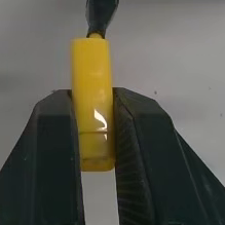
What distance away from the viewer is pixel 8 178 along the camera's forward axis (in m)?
0.069

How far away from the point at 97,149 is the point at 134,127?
0.056 feet

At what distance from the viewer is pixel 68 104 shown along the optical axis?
8.9 cm

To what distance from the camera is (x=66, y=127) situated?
0.078 meters

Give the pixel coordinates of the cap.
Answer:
[93,88]

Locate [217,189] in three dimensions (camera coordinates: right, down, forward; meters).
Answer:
(0.017, 0.013, 0.072)

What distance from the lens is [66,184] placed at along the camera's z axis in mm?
66

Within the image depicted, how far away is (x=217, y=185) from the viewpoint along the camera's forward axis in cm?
7.2

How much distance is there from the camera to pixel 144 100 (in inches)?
3.66

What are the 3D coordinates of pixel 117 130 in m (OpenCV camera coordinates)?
(0.001, 0.004, 0.091)

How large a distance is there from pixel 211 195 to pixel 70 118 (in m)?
0.029

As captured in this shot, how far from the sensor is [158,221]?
2.52 inches

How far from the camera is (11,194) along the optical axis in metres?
0.066
